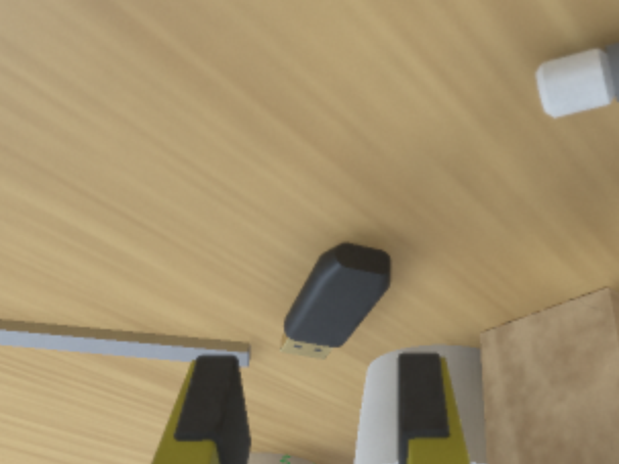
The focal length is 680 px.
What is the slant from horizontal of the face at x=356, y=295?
1 deg
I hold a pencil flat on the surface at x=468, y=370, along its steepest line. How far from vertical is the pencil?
6 deg
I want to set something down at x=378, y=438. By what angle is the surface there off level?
87 deg
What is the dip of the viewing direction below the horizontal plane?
32 deg
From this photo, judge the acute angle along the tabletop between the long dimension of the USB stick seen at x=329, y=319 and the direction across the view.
75 deg
